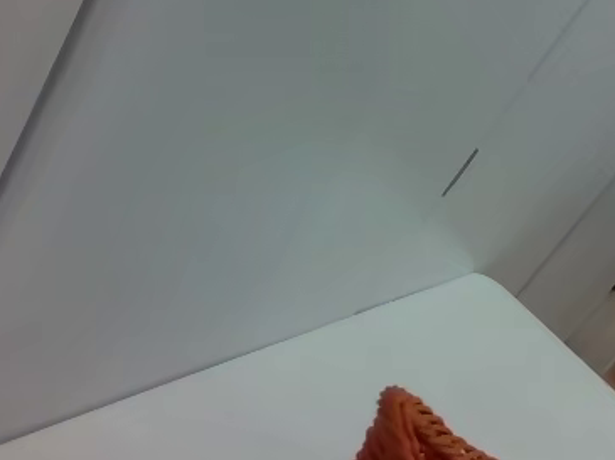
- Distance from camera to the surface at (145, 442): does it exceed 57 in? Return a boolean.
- false
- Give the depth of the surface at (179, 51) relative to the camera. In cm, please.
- 40.3 cm
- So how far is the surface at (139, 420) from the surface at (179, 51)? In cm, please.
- 30.5 cm
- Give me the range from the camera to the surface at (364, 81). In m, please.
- 0.531 m
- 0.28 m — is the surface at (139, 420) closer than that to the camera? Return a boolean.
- false
